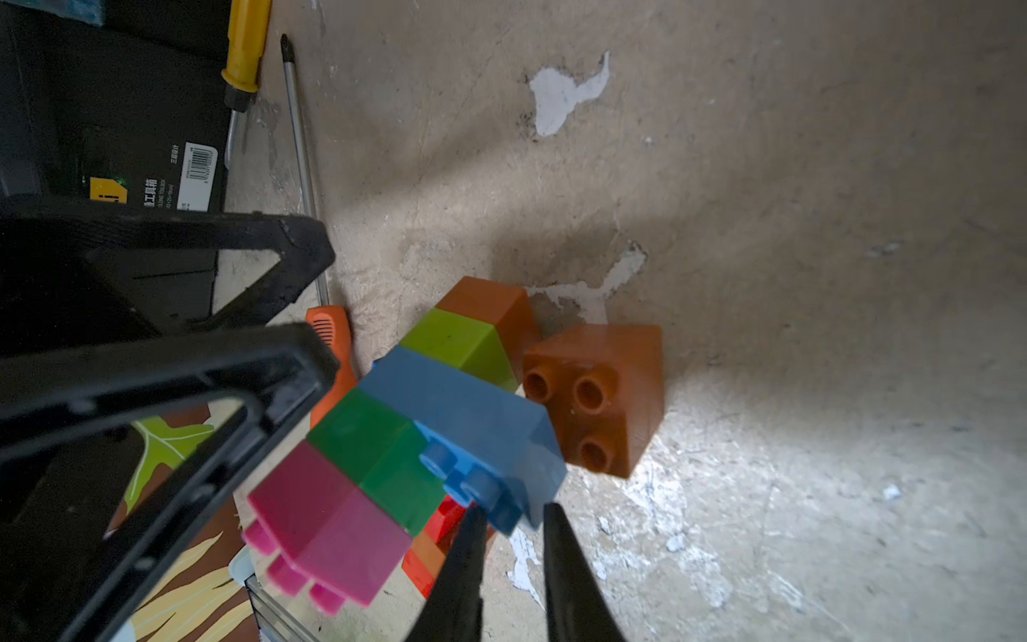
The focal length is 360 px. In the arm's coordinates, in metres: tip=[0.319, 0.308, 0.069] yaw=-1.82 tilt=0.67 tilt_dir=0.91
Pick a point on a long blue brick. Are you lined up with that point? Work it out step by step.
Long blue brick: at (493, 449)
Where the gripper would land if it went straight down: (513, 525)
Offset right in the image ≈ -0.002 m
Offset up in the image ≈ 0.022 m
Image right, in the arm's axes = (cos(yaw), sin(yaw)) = (cos(-1.82), sin(-1.82)) = (-0.247, -0.969)
Image up, in the arm's axes = (-sin(yaw), cos(yaw)) = (0.969, -0.247)
Move = offset right · image right + offset up · image up = -0.002 · (-0.247, -0.969) + 0.022 · (0.969, -0.247) = (0.022, -0.003) m
Goal = tip + move = (0.319, 0.308) + (0.022, -0.003) = (0.341, 0.305) m
Length of the move = √(0.022² + (-0.003)²) = 0.022 m
Lined up (within 0.02 m)? 0.022 ≥ 0.02, so no
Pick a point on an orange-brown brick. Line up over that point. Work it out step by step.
Orange-brown brick: at (594, 371)
Where the gripper would land if it went straight down: (513, 525)
Offset right in the image ≈ 0.014 m
Offset up in the image ≈ 0.039 m
Image right, in the arm's axes = (cos(yaw), sin(yaw)) = (cos(-1.82), sin(-1.82)) = (-0.247, -0.969)
Image up, in the arm's axes = (-sin(yaw), cos(yaw)) = (0.969, -0.247)
Move = offset right · image right + offset up · image up = 0.014 · (-0.247, -0.969) + 0.039 · (0.969, -0.247) = (0.034, -0.023) m
Goal = tip + move = (0.319, 0.308) + (0.034, -0.023) = (0.353, 0.285) m
Length of the move = √(0.034² + (-0.023)²) = 0.041 m
Already lined up (within 0.02 m)? 0.041 ≥ 0.02, so no
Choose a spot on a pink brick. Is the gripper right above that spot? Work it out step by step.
Pink brick: at (340, 540)
Where the gripper would land if it went straight down: (513, 525)
Offset right in the image ≈ -0.028 m
Offset up in the image ≈ 0.003 m
Image right, in the arm's axes = (cos(yaw), sin(yaw)) = (cos(-1.82), sin(-1.82)) = (-0.247, -0.969)
Image up, in the arm's axes = (-sin(yaw), cos(yaw)) = (0.969, -0.247)
Move = offset right · image right + offset up · image up = -0.028 · (-0.247, -0.969) + 0.003 · (0.969, -0.247) = (0.010, 0.026) m
Goal = tip + move = (0.319, 0.308) + (0.010, 0.026) = (0.329, 0.334) m
Length of the move = √(0.010² + 0.026²) = 0.028 m
Lined up (within 0.02 m)? 0.028 ≥ 0.02, so no
